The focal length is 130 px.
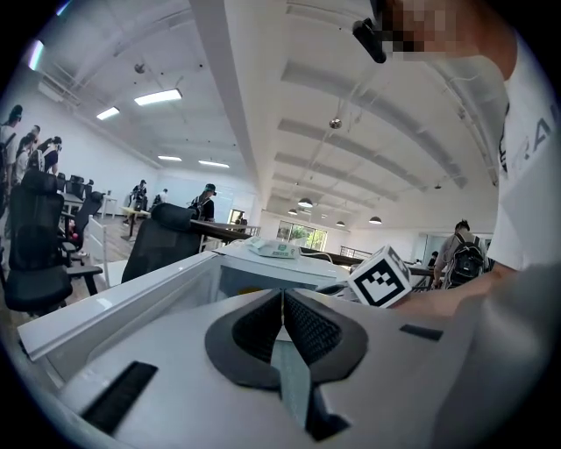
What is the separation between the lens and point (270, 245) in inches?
15.66

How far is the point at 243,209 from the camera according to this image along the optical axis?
541.4 cm

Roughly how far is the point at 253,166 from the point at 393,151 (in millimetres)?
3635

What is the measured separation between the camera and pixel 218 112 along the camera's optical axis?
2761mm

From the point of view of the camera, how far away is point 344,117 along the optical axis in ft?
7.355

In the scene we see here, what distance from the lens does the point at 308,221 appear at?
21.045 ft

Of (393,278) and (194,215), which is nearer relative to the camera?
(393,278)

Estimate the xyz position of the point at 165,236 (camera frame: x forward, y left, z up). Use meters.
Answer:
(0.689, 0.747, -0.082)

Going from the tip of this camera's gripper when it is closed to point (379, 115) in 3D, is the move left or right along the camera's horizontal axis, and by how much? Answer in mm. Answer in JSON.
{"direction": "right", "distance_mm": 1813}

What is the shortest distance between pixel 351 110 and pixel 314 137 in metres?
1.195

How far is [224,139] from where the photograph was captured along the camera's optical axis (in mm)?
4143

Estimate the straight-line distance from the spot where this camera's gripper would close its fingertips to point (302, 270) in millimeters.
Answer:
261

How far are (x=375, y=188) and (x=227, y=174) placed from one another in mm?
6290

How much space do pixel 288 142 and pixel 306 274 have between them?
4283 millimetres

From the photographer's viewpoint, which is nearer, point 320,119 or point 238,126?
point 238,126

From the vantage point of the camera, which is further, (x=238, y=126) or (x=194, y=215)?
(x=238, y=126)

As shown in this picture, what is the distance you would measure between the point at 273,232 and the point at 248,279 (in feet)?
19.602

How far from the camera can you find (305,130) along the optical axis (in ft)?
9.794

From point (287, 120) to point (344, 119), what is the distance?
4.477 ft

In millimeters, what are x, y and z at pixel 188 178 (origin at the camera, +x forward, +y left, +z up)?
(4982, 4078, 1990)

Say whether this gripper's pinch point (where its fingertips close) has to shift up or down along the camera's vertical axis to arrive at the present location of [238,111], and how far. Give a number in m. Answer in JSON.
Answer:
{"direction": "up", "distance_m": 1.188}

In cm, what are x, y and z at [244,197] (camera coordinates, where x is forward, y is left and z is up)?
(543.6, 154.8, 109.5)

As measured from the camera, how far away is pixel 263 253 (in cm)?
39.0

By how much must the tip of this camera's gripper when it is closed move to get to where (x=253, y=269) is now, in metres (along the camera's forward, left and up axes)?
(0.224, 0.081, -0.068)

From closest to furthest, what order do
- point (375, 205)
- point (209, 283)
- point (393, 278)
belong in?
point (393, 278) → point (209, 283) → point (375, 205)

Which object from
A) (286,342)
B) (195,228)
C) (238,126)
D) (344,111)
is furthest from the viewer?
(344,111)

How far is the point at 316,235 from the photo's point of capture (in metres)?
6.257
